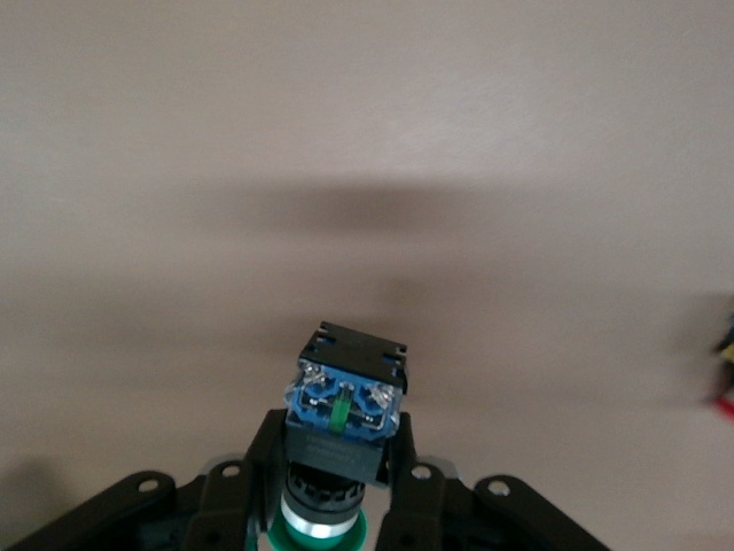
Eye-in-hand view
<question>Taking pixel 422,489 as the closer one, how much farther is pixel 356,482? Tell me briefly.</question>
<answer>Pixel 356,482 sits 4.7 cm further back.</answer>
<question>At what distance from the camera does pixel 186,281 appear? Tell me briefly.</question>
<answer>The depth is 30.6 cm.</answer>
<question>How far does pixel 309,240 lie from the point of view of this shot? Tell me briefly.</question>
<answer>About 29.1 cm from the camera.</answer>
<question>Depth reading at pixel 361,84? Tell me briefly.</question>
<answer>It's about 26.5 cm away.</answer>
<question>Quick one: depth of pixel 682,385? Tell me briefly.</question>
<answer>29.0 cm or so.</answer>
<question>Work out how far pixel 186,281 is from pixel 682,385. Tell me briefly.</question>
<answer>34.0 cm or so.</answer>
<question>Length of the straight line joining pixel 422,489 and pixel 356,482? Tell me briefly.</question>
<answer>5.4 cm or so.</answer>
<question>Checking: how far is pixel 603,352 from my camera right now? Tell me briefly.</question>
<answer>It's roughly 29.0 cm from the lens.</answer>
